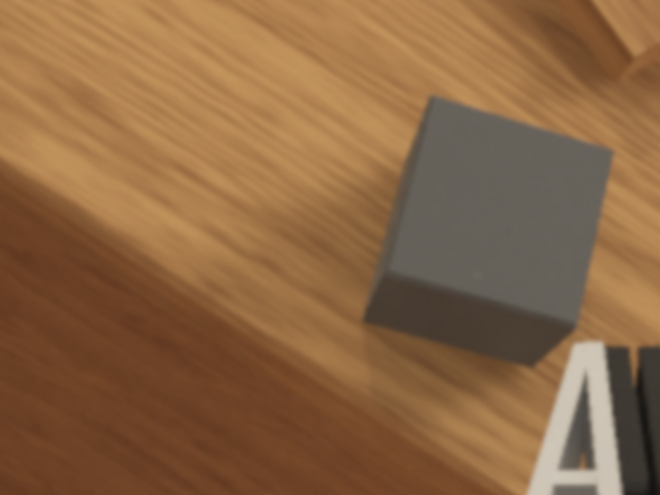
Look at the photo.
Q: how far is the cube at pixel (x=490, y=233) from pixel (x=109, y=52) in real life
Use inches. Roughly is fine.
A: Best guess: 3 inches.
Q: I'm wondering how far pixel (x=193, y=166) is from pixel (x=585, y=250). Use inches. Roughly is fine.
A: I'd say 3 inches.
Q: Hey, which is nearer the camera, pixel (x=193, y=166) or the cube at pixel (x=490, y=233)?
A: That would be the cube at pixel (x=490, y=233).
Q: camera to pixel (x=585, y=250) longer than camera to pixel (x=228, y=17)? Return a boolean.
A: False
Q: From the camera's point of view, how much farther is pixel (x=114, y=323) than pixel (x=609, y=1) (inches)? Roughly is fine.
A: It's 33 inches farther away.
Q: For the log: distance between pixel (x=228, y=17) and pixel (x=609, y=1) (inches)? Roughly is fine.
A: The distance is about 3 inches.
